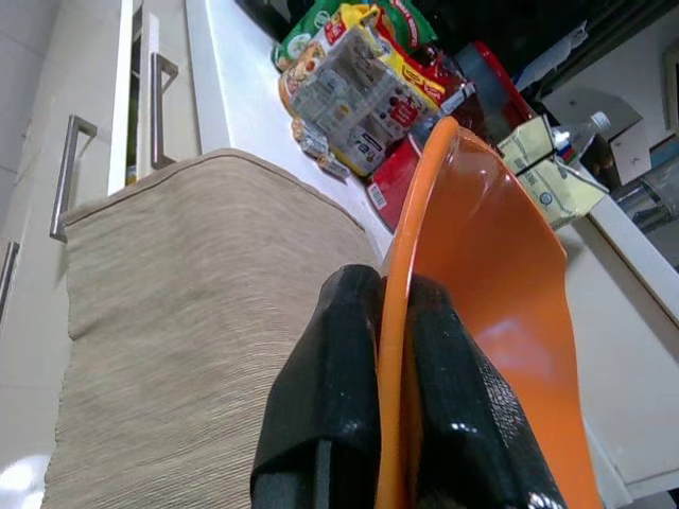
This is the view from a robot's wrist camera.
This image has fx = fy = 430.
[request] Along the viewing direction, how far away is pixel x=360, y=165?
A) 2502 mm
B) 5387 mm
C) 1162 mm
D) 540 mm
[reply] D)
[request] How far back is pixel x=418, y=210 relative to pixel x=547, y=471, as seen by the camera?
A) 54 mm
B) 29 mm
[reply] B)
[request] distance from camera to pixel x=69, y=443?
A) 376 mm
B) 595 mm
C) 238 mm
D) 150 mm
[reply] C)
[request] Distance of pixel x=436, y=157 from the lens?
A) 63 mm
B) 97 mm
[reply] B)
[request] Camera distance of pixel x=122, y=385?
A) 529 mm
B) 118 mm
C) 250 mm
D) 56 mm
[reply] C)
